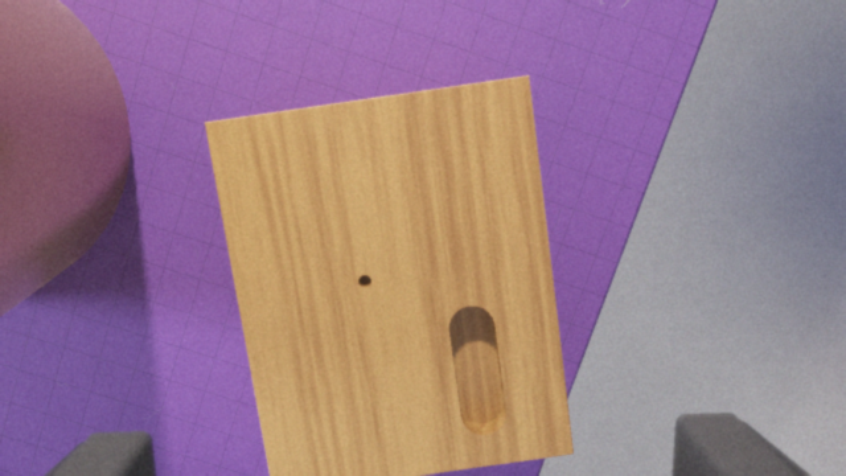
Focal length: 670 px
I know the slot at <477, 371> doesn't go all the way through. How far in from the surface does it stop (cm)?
1.0 cm
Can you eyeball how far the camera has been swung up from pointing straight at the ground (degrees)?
8°
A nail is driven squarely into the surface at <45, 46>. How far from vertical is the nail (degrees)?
81°
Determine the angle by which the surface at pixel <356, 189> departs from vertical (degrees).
90°
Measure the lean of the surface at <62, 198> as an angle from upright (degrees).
9°
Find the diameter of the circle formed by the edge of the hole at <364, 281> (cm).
0.5 cm
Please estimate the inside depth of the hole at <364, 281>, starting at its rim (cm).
0.6 cm
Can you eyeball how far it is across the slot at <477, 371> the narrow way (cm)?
1.7 cm
